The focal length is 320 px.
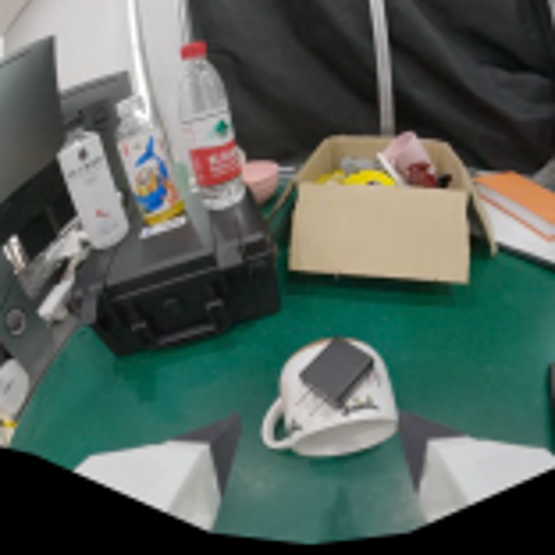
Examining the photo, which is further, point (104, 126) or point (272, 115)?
point (272, 115)

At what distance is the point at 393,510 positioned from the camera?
193 mm

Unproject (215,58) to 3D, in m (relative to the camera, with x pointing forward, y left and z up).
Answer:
(0.676, 0.186, 0.586)

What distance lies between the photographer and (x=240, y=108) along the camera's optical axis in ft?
2.496

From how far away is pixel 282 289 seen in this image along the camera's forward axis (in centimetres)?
45.0

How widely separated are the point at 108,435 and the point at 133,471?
30.3 cm

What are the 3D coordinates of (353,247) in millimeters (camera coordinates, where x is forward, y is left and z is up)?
(382, -96, 38)

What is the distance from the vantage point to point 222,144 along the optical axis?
34.9 cm

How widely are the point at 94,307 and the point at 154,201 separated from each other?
6.78 inches

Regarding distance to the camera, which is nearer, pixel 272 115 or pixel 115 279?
pixel 115 279

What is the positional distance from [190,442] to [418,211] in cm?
36.4

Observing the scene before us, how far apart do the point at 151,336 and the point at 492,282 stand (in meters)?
0.472

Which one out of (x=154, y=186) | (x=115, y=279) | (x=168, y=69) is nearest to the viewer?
(x=115, y=279)

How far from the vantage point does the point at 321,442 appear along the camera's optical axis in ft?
0.781

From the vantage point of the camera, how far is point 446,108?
0.556 m

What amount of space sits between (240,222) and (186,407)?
0.223 meters

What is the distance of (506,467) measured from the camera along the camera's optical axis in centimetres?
5.6

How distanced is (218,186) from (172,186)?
0.080 m

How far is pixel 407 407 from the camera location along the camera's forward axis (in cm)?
27.1

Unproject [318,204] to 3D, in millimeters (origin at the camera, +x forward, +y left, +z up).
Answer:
(406, -54, 98)

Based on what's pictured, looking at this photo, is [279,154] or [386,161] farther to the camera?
[279,154]

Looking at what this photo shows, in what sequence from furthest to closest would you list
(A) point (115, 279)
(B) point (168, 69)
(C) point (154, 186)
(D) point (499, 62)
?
1. (B) point (168, 69)
2. (D) point (499, 62)
3. (C) point (154, 186)
4. (A) point (115, 279)

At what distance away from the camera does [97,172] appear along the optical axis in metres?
0.334
